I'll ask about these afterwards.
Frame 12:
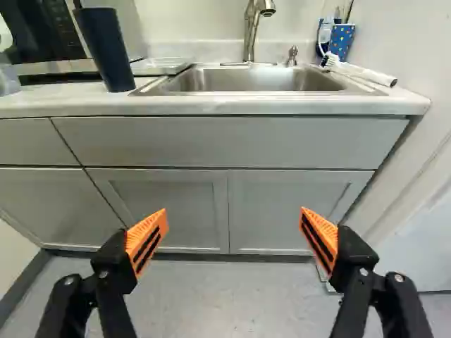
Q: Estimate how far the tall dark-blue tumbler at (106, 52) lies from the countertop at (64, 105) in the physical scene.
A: 6.5 inches
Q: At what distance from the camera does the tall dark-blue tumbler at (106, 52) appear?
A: 15.0 inches
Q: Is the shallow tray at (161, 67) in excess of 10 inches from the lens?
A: Yes
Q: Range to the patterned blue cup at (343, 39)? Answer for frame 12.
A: 25.3 inches
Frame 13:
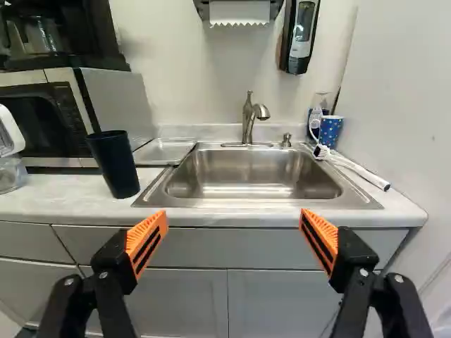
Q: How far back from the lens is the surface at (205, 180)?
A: 33.4 inches
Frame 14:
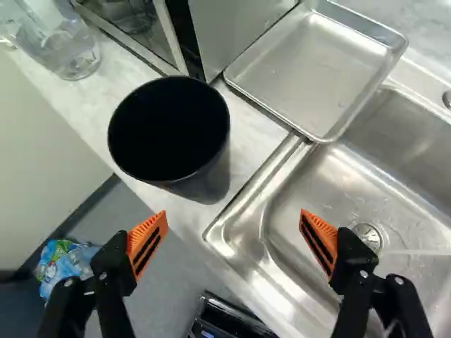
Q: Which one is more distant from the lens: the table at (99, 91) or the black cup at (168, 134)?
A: The table
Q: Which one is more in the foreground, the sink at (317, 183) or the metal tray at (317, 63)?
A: The metal tray
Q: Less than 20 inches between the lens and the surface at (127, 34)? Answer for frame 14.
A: Yes
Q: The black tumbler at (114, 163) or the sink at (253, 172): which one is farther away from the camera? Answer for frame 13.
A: The sink
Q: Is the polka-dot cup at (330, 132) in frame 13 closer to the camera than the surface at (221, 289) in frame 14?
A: Yes
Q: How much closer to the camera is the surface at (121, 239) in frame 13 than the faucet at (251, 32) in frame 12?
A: 21.2 inches
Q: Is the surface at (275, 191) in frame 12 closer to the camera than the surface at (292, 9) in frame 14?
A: No
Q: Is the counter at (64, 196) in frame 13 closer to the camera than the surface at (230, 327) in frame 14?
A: Yes
